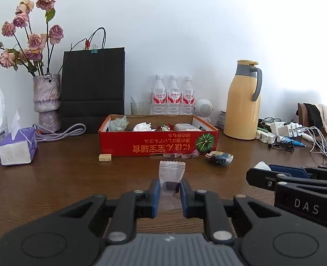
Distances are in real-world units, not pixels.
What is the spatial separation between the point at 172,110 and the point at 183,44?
303mm

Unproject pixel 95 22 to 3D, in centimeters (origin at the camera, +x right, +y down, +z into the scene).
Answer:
(-29.8, -47.9, 63.7)

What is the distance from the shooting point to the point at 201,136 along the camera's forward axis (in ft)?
1.587

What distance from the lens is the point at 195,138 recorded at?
18.99 inches

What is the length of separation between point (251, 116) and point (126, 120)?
1.531ft

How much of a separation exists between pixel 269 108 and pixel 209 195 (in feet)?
3.257

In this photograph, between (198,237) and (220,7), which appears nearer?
(198,237)

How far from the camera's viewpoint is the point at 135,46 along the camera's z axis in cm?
69.9

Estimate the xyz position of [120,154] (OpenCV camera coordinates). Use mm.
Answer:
(-114, 57, 462)

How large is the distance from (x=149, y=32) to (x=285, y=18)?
85.1cm

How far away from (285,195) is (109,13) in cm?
84.5

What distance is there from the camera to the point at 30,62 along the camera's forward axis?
0.531 m

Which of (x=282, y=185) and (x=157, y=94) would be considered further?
(x=157, y=94)

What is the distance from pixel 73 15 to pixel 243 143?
0.896 m

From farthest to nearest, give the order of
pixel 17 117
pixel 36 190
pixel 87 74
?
pixel 87 74 > pixel 17 117 > pixel 36 190

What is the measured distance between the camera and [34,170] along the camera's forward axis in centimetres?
35.4

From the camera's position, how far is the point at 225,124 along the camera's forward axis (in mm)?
700

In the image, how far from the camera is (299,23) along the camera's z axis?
0.763 m

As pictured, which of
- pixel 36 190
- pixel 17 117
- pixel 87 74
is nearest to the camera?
pixel 36 190

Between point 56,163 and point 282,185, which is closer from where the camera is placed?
point 282,185

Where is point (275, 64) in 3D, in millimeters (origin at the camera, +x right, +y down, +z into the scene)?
(625, -396, 819)

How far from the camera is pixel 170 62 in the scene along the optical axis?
744mm

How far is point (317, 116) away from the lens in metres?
0.766
